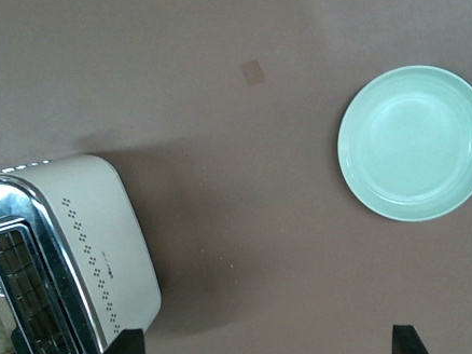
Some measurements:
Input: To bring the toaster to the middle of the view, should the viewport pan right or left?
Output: Left.
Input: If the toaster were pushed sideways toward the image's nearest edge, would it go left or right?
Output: Left.
